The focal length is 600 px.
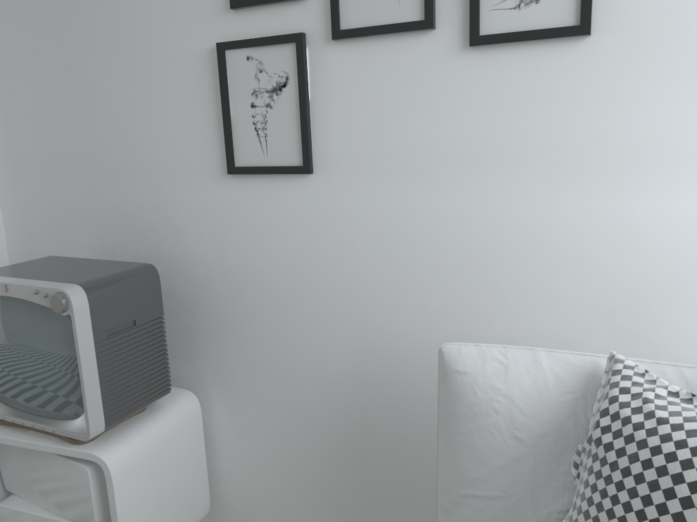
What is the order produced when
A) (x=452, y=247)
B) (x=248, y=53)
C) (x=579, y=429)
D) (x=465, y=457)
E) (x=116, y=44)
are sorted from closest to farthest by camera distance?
(x=579, y=429) → (x=465, y=457) → (x=452, y=247) → (x=248, y=53) → (x=116, y=44)

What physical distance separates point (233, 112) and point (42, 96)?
2.19 feet

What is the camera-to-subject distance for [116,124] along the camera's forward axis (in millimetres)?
1618

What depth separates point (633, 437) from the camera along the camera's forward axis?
784 millimetres

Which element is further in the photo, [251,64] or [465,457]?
[251,64]

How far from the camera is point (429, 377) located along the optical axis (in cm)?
137

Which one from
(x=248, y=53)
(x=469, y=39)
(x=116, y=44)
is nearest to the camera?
(x=469, y=39)

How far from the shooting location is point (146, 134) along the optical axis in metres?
1.58

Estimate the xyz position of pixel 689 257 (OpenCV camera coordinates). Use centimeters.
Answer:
(62, -1, 109)

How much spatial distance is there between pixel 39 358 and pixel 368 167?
852 millimetres

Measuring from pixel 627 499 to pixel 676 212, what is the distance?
0.57 metres

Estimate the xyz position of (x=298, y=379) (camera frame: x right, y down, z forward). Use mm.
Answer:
(-127, 301, 1531)

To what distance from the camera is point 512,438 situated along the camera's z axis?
985 mm

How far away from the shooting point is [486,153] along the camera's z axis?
1210mm

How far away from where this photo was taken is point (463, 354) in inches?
42.1

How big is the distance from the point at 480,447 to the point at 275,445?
746 mm

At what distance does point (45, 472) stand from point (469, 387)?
1054mm

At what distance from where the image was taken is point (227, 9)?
4.58ft

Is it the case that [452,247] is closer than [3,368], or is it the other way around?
[452,247]

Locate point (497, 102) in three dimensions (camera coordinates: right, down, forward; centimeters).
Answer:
(29, -31, 118)

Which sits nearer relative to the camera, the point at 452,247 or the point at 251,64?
the point at 452,247

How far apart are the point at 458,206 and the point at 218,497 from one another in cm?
111

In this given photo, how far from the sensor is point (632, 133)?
109cm
